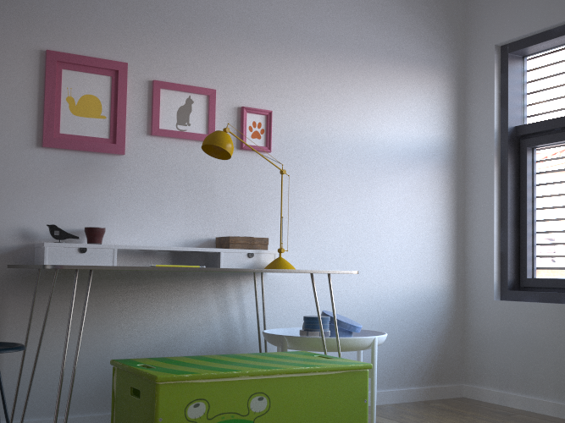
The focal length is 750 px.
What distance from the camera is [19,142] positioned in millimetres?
3359

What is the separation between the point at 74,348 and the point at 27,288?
345 millimetres

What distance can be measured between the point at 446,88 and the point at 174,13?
178cm

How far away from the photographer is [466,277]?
4.57 metres

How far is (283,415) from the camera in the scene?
2.50 meters

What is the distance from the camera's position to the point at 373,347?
3338mm

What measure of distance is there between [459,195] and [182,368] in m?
2.64

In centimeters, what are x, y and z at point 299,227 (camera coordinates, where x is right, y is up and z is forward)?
(9, -9, 403)

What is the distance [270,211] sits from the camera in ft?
13.0

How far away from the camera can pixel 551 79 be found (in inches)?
169

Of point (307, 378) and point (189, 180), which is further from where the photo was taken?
point (189, 180)

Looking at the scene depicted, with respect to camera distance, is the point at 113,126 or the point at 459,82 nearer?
the point at 113,126

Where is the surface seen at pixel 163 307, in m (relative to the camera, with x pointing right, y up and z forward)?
(-0.57, -0.46, 3.63)

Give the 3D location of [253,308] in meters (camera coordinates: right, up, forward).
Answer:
(-0.15, -0.50, 3.87)

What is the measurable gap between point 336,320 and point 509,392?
1345 mm

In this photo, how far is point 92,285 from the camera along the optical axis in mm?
3474

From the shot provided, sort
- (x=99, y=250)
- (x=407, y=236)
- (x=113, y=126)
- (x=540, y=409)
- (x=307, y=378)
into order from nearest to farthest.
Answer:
(x=307, y=378), (x=99, y=250), (x=113, y=126), (x=540, y=409), (x=407, y=236)

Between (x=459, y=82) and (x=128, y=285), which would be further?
(x=459, y=82)

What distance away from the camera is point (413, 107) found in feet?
14.7

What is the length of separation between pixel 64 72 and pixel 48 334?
1187mm

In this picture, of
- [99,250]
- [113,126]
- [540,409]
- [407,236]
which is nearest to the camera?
[99,250]

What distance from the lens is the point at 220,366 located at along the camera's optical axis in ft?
8.31

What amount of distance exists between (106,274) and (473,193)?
2.29m
